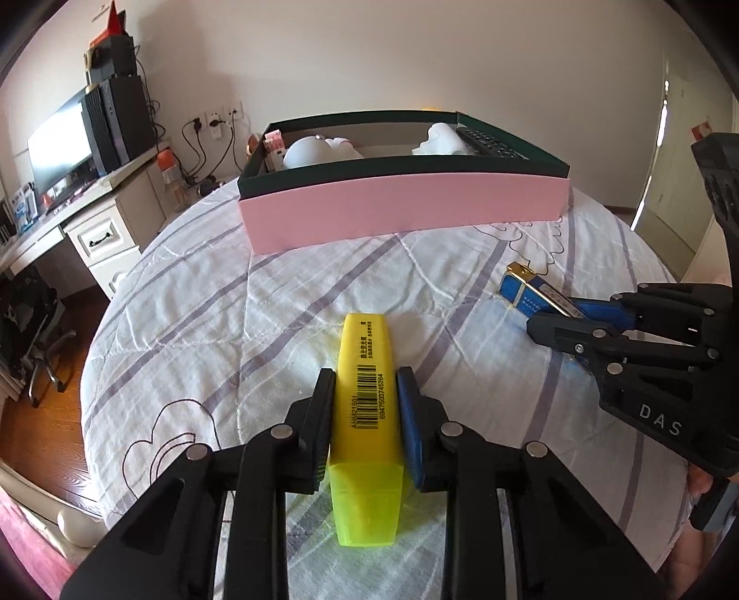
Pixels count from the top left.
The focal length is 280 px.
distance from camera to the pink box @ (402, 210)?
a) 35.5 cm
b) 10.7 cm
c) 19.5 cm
c) 19.5 cm
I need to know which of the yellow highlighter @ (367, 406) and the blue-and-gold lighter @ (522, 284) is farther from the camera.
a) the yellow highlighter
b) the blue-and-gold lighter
b) the blue-and-gold lighter
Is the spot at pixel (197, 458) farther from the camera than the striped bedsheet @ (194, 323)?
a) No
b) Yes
a) No
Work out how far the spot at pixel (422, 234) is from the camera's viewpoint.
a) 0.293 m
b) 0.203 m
b) 0.203 m
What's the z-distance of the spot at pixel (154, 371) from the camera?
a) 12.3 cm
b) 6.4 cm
a) 12.3 cm
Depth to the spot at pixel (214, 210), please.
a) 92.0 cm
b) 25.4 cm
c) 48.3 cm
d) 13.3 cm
b) 25.4 cm
